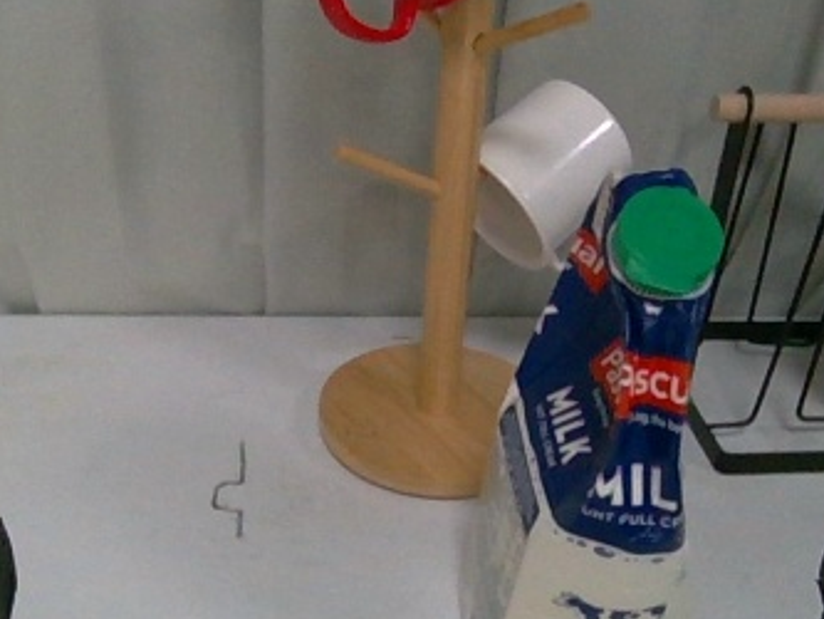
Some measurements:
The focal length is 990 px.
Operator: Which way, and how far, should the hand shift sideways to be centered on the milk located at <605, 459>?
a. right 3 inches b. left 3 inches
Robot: a
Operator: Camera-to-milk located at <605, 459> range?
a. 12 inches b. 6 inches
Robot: a
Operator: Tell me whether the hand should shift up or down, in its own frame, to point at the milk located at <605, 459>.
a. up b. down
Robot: b
